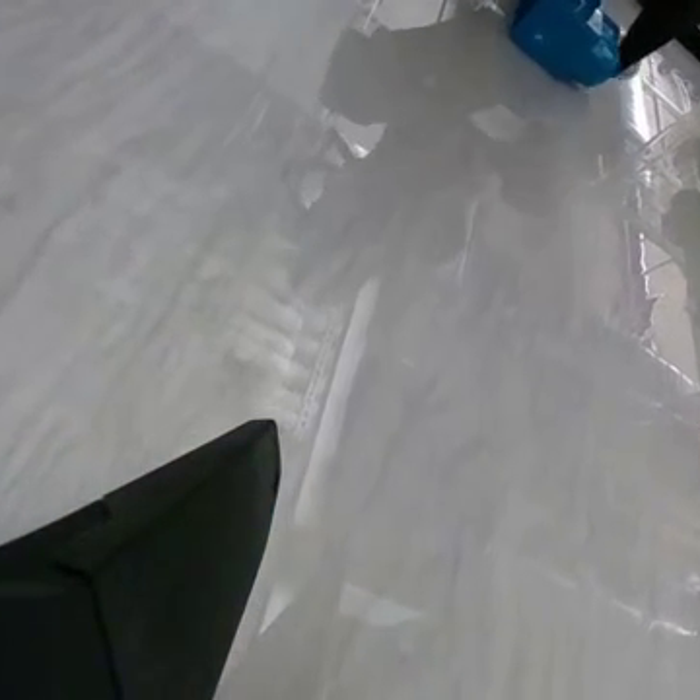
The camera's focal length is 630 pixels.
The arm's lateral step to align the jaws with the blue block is 6 cm right.
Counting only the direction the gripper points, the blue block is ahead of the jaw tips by 28 cm.
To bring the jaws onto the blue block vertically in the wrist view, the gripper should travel 10 cm up.
